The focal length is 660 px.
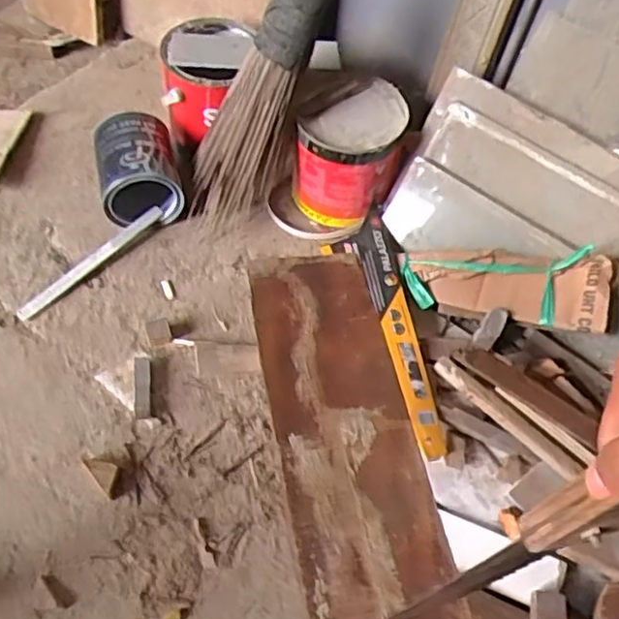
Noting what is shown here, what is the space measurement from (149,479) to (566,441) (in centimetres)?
48.6

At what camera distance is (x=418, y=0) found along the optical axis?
38.30 inches

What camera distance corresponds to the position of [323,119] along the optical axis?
891 millimetres

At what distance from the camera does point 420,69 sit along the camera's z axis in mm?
1077

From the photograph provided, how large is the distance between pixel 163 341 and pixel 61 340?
0.127 m

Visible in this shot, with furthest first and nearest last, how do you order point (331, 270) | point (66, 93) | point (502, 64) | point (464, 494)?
point (66, 93), point (502, 64), point (464, 494), point (331, 270)

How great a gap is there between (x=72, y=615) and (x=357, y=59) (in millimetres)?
825

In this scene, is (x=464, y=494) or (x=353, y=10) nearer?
(x=464, y=494)

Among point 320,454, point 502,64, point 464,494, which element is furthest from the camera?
point 502,64

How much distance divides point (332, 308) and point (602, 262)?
14.52 inches

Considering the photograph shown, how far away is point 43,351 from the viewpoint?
827 mm

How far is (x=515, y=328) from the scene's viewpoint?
0.847 m

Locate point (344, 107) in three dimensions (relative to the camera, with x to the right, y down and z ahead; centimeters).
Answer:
(4.8, -27.7, 90.7)

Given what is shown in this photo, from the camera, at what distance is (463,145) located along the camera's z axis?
2.848ft

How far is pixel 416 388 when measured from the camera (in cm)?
80.6

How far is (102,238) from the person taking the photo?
919mm

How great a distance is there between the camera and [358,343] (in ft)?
2.041

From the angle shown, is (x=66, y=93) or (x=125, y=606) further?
(x=66, y=93)

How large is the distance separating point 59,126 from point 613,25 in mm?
769

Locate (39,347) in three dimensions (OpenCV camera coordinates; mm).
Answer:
(-338, 47, 830)

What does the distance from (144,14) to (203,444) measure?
0.734 metres

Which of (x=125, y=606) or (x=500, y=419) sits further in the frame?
(x=500, y=419)

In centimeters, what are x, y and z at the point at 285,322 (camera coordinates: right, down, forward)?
(-2.3, 1.2, 62.1)
